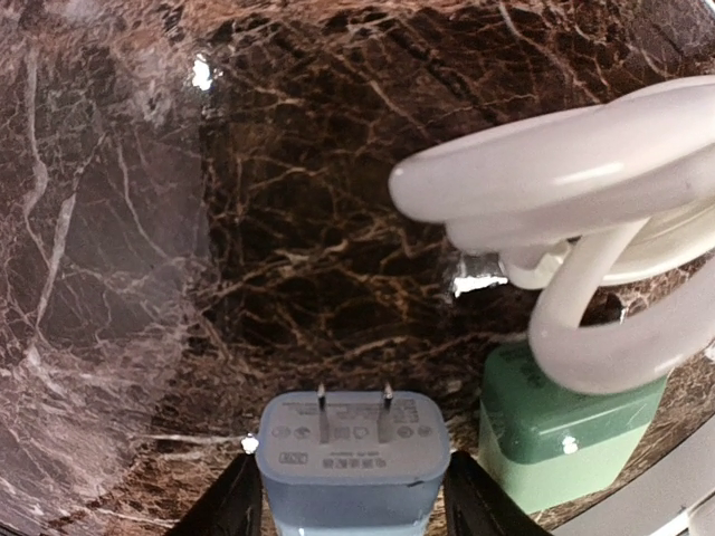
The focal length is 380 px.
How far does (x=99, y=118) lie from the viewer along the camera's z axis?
6.1 cm

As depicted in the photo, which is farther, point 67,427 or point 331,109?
point 67,427

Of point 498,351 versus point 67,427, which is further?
point 67,427

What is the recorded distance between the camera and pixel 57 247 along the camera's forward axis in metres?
0.073

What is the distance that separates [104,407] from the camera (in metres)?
0.096

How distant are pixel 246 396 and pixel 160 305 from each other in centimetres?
3.2

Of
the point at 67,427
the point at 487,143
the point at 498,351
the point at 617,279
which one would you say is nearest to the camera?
the point at 487,143

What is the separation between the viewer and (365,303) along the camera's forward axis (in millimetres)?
80

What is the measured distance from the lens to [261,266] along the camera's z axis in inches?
2.98

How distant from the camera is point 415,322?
82mm

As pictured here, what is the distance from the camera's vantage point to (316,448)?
0.077m

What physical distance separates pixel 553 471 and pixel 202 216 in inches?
3.68

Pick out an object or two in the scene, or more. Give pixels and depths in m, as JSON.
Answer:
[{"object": "green plug", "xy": [564, 424], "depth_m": 0.063}, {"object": "blue plug", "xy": [352, 441], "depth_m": 0.078}]

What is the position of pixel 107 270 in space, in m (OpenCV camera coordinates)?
(-0.055, 0.000, 0.075)

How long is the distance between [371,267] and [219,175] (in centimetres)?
3.4

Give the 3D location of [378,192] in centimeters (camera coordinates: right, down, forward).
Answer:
(0.5, -1.4, 6.9)

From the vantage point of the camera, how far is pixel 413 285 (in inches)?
3.06

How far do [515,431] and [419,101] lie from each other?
65 millimetres
